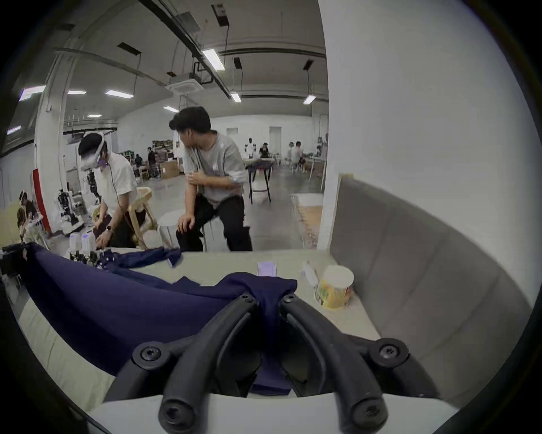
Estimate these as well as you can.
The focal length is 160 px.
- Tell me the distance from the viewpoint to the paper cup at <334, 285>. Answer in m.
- 0.429m
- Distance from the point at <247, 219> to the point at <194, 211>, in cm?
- 136.7cm
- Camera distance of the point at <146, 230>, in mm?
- 1028mm
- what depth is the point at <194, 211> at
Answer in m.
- 1.010m
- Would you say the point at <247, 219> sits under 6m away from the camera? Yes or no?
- yes
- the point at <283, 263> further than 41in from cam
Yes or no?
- no
